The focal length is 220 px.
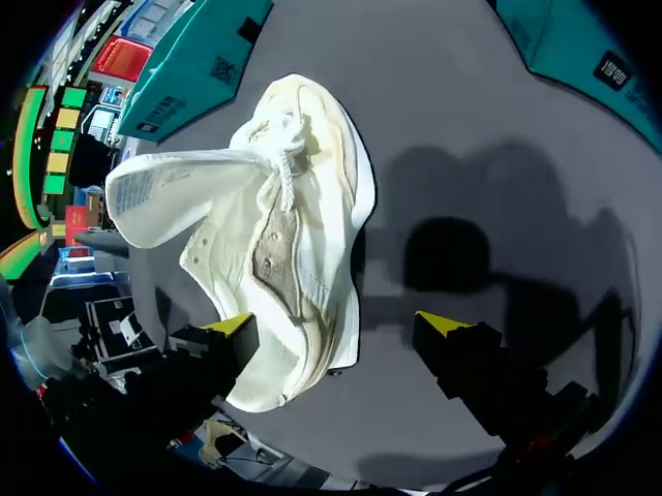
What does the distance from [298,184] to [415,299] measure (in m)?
0.133

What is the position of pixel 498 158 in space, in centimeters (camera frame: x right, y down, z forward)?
(13.9, -6.8, 14.1)

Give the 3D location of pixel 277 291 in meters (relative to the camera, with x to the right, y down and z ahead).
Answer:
(-0.030, 0.028, 0.107)

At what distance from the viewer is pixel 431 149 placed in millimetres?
165

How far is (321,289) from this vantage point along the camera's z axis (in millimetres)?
127

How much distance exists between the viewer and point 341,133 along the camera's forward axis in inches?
5.95

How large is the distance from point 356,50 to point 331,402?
0.423 metres

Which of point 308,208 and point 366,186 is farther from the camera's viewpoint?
point 366,186

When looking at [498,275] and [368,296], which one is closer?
[498,275]

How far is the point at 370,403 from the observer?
19.1 cm

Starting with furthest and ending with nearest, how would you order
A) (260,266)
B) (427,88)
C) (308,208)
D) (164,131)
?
1. (164,131)
2. (427,88)
3. (308,208)
4. (260,266)

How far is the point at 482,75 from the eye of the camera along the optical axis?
0.442 ft

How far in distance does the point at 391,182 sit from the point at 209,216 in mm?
147

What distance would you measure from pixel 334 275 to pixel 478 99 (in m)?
0.203

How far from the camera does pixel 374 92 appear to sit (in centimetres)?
18.3

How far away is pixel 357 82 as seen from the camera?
0.621ft

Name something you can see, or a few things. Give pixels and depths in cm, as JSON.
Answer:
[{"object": "shoe", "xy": [284, 227], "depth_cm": 11.4}]

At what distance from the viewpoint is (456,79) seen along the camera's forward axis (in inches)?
5.80
